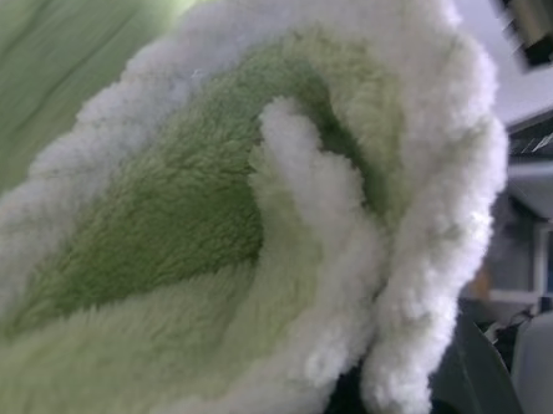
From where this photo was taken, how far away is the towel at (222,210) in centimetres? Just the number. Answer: 7.9
